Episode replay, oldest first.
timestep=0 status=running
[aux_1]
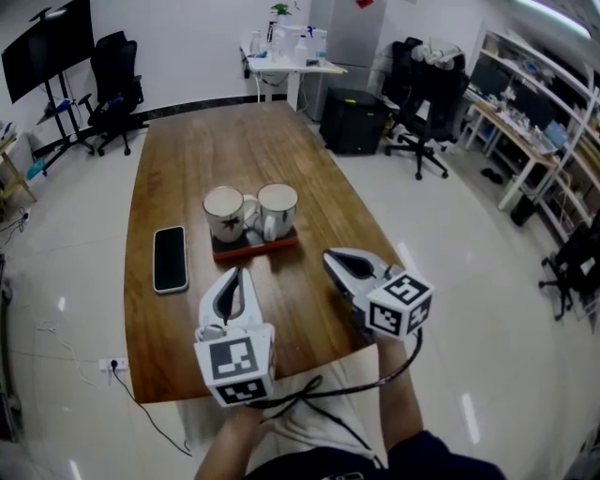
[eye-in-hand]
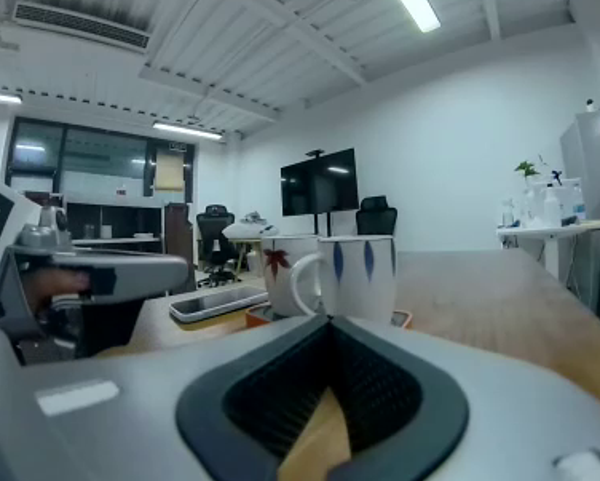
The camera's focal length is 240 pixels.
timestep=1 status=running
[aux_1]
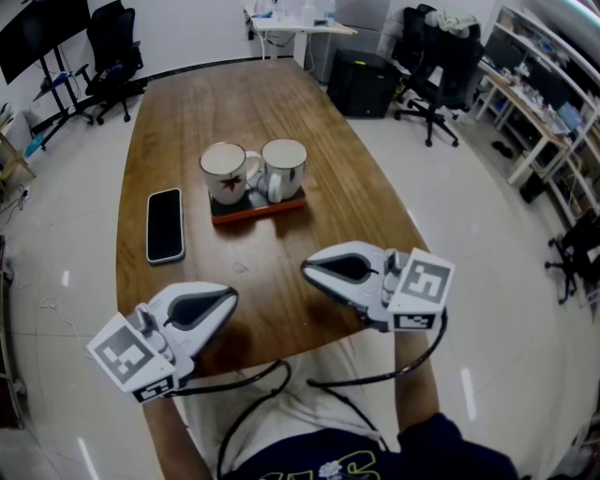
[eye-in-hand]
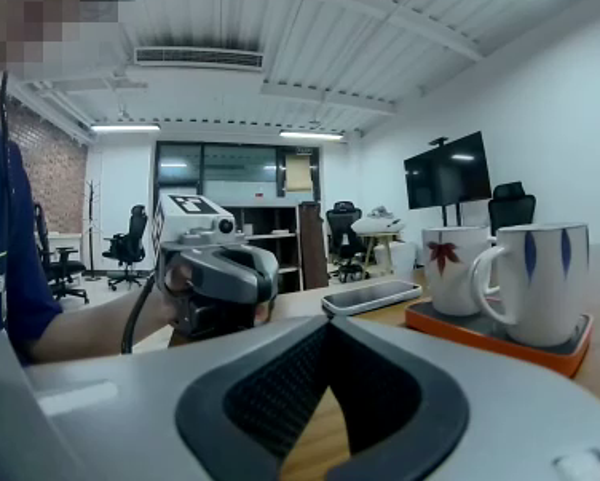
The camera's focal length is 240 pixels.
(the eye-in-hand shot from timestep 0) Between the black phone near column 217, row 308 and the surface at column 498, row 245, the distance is 99.9 inches.
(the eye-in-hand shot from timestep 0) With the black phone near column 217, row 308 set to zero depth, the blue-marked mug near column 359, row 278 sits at -5.6 inches.
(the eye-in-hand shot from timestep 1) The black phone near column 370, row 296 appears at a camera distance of 13.9 inches.
